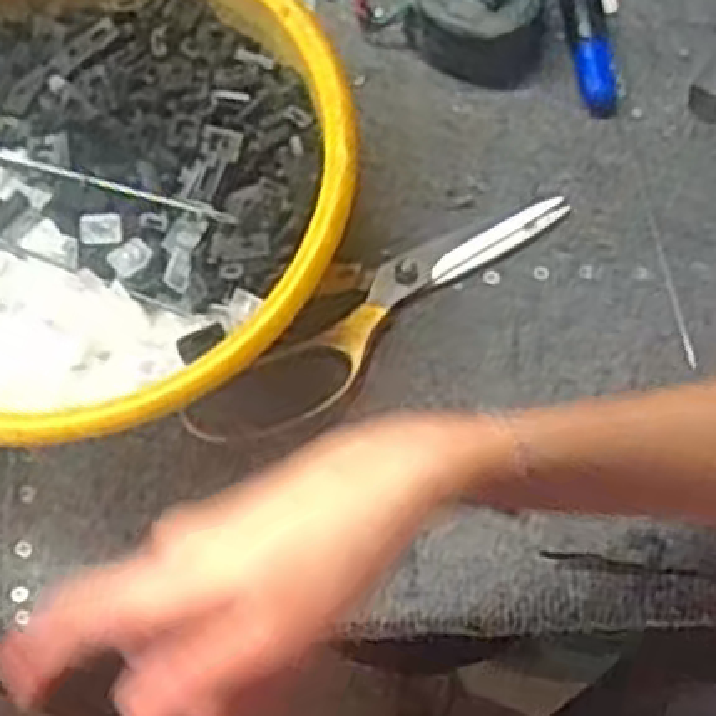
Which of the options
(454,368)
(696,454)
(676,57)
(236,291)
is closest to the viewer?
(696,454)

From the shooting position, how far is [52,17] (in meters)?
0.555

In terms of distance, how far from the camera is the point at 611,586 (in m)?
0.498

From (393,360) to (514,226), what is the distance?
8.8 cm

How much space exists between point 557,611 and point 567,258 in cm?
16.5

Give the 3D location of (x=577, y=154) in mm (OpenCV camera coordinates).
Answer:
(106, -97, 577)

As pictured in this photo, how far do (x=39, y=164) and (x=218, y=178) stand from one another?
2.89 inches

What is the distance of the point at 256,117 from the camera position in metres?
0.522

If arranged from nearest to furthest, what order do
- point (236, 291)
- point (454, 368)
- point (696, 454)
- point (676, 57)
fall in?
1. point (696, 454)
2. point (236, 291)
3. point (454, 368)
4. point (676, 57)

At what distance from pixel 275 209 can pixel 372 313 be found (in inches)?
2.67

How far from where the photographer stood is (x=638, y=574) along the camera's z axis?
498 mm

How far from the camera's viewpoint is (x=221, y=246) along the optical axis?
0.502 metres

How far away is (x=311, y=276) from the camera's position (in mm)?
470

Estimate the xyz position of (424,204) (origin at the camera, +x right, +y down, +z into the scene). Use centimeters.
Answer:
(3.2, -7.2, 57.0)

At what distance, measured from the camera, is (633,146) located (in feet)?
1.904

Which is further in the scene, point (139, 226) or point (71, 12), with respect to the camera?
point (71, 12)

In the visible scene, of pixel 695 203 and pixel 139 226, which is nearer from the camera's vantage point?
pixel 139 226

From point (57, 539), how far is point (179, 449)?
64mm

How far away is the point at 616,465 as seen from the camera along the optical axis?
396 mm

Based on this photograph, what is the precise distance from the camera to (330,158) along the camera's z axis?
47.9 centimetres

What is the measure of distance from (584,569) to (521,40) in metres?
0.257

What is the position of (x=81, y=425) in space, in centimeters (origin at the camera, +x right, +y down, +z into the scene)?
(-10.2, 2.5, 44.8)
